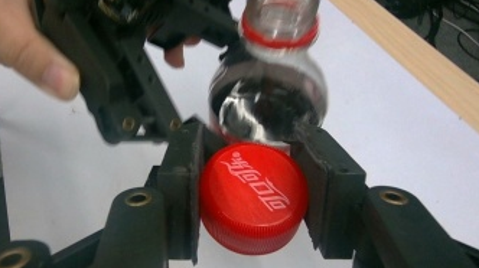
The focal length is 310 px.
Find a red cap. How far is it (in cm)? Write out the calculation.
Location: (253, 189)
Edge pixels: (253, 143), (253, 254)
Size in the image = 254 - 143 = 111 px
Actual size ≈ 3.1 cm
Depth = focal length * actual size / size in the image = 310 * 3.1 / 111 = 8.7 cm
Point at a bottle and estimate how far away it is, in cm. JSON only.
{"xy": [269, 87], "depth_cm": 14.2}
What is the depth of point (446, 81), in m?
0.419
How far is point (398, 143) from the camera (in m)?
0.341
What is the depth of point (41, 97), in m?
0.373
